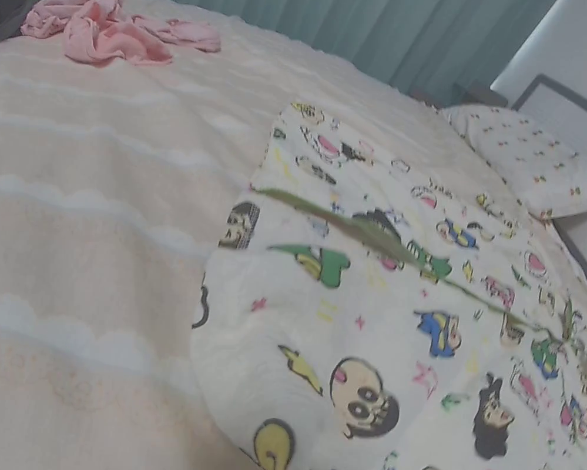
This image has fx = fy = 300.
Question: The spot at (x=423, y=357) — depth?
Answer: 16.7 cm

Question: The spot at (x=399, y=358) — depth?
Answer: 15.8 cm

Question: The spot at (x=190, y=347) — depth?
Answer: 11.7 cm

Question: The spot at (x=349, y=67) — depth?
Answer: 105.4 cm

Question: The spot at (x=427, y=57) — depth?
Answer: 145.1 cm

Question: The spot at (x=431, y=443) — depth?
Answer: 12.6 cm

